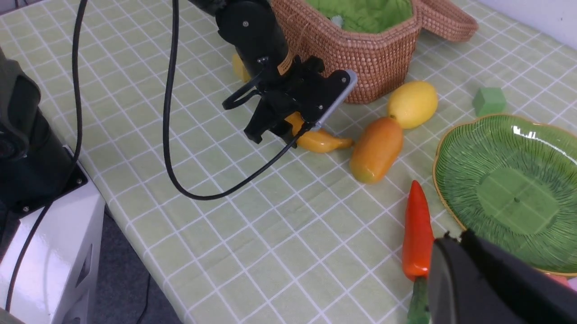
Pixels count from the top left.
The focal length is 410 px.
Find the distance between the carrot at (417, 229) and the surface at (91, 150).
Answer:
Measured in 3D, the distance from the carrot at (417, 229) to the surface at (91, 150) is 47.1 cm.
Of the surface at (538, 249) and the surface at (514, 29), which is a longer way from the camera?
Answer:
When the surface at (538, 249) and the surface at (514, 29) are compared by camera distance, the farther is the surface at (514, 29).
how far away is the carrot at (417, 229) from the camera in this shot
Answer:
The distance between the lens and the carrot at (417, 229) is 50.2 cm.
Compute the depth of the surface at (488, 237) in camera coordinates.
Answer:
In this image, the depth of the surface at (488, 237) is roughly 53.0 cm.
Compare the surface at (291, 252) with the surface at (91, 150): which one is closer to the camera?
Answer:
Of the two, the surface at (291, 252) and the surface at (91, 150), the one nearest the camera is the surface at (291, 252).
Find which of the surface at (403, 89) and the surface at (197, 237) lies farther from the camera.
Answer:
Between the surface at (403, 89) and the surface at (197, 237), the greater distance from the camera belongs to the surface at (403, 89).
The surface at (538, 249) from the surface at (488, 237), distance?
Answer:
The straight-line distance between the surface at (538, 249) and the surface at (488, 237) is 6.1 cm.
